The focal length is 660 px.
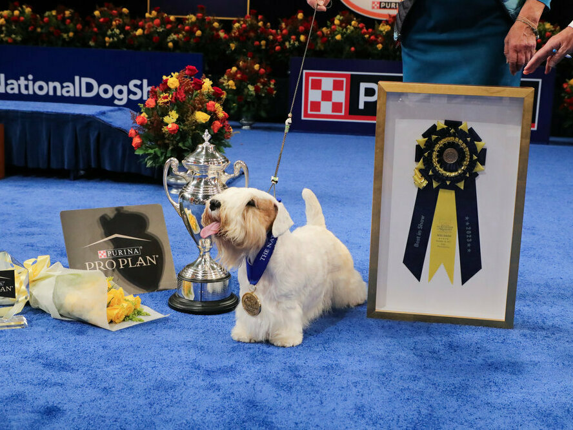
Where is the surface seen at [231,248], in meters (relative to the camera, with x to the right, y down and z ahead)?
(-0.17, 0.11, 2.09)

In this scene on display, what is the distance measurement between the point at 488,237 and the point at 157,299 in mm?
1269

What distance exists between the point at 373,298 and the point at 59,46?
6.81 meters

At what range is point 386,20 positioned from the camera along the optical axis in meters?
8.78

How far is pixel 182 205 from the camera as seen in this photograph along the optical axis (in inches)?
101

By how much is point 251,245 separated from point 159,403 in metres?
0.56

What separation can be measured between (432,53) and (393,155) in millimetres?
435

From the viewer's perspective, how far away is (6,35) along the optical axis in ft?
25.8

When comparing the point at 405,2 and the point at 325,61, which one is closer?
the point at 405,2

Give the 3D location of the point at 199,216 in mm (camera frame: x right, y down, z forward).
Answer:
(-334, 6, 2543)

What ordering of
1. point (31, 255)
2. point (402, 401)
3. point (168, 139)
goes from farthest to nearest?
point (168, 139) > point (31, 255) > point (402, 401)

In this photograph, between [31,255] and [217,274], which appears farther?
[31,255]

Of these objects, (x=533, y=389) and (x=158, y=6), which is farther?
(x=158, y=6)

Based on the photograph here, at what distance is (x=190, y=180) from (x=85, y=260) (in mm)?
523

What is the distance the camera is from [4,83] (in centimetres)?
747

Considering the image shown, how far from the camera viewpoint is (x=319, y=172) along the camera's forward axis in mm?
5479

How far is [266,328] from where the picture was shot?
2173mm

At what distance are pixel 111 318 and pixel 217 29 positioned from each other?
664 cm

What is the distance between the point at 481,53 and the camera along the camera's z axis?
237cm

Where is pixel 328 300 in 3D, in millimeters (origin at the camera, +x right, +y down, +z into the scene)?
(153, 315, 2441)

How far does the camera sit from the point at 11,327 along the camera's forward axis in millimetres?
2248

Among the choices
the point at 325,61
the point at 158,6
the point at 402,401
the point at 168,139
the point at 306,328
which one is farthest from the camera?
the point at 158,6

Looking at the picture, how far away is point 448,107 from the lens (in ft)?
7.40
